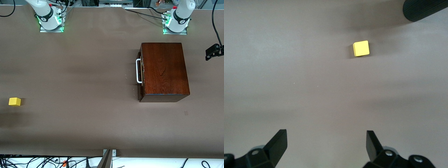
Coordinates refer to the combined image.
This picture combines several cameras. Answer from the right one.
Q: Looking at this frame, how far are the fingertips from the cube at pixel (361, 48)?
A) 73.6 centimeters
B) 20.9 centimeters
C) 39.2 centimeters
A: C
